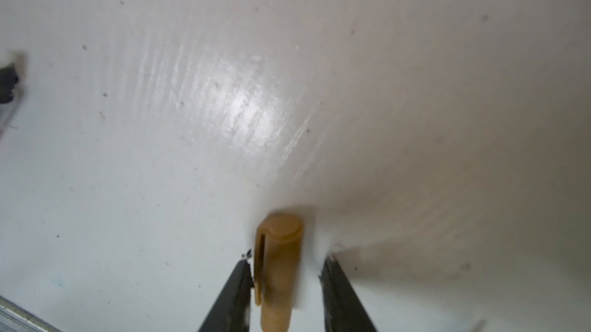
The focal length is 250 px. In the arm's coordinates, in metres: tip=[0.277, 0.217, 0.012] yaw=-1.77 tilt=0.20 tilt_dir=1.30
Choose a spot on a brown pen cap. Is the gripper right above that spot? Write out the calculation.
Brown pen cap: at (279, 233)
Where the gripper would land: (284, 274)
Error right in the picture ≈ -0.002 m
Error up in the picture ≈ 0.021 m
Picture right, in the arm's axes = (cos(yaw), sin(yaw)) = (cos(-1.77), sin(-1.77)) = (-0.198, -0.980)
Picture up, in the arm's axes = (-sin(yaw), cos(yaw)) = (0.980, -0.198)
Move = error right × picture right + error up × picture up = -0.002 × (-0.198, -0.980) + 0.021 × (0.980, -0.198) = (0.021, -0.002) m
Goal = tip + move = (0.277, 0.217) + (0.021, -0.002) = (0.298, 0.215) m
Distance to move = √(0.021² + (-0.002)²) = 0.021 m
Lined up (within 0.02 m)? 0.021 ≥ 0.02, so no
